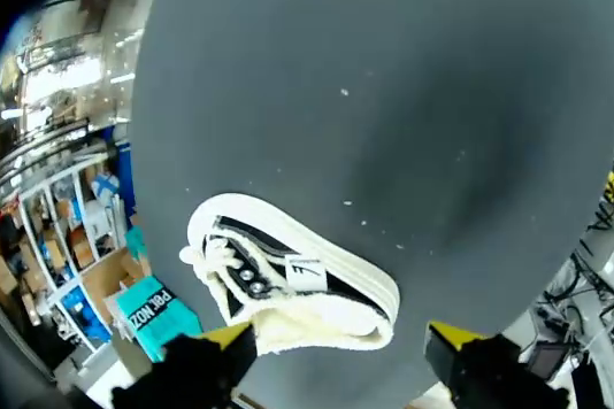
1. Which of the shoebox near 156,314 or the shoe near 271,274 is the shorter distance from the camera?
shoe
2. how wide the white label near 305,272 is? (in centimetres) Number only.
3.3
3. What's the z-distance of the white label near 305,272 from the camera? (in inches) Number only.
7.9
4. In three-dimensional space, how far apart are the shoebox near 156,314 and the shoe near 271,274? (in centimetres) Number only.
47.0
